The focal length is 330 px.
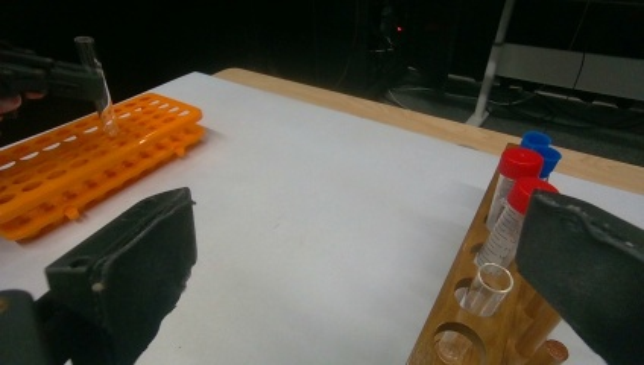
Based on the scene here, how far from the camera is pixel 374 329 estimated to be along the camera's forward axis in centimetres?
24.4

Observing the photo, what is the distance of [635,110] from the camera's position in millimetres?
1664

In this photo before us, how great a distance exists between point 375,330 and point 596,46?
184.3cm

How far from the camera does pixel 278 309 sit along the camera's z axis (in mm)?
260

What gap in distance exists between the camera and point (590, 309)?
6.6 cm

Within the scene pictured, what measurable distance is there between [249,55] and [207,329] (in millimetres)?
1604

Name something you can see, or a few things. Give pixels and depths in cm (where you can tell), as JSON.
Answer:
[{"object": "empty tube", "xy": [485, 292], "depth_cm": 14.8}, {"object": "red-capped tubes", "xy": [518, 178]}]

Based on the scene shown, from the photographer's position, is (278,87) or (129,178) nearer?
(129,178)

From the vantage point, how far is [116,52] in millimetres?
995

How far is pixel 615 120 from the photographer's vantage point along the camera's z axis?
164.4 centimetres

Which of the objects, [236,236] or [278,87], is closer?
[236,236]

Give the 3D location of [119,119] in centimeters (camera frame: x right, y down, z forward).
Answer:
(-26.3, -8.1, 42.6)

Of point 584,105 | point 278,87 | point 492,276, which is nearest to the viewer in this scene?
point 492,276

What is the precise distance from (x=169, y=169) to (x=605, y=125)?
6.628 feet

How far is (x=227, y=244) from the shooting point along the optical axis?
0.315 meters

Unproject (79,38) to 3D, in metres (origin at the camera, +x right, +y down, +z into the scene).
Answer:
(-0.236, -0.140, 0.320)

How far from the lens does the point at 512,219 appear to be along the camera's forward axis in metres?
0.165

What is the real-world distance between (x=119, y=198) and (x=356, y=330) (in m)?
0.302
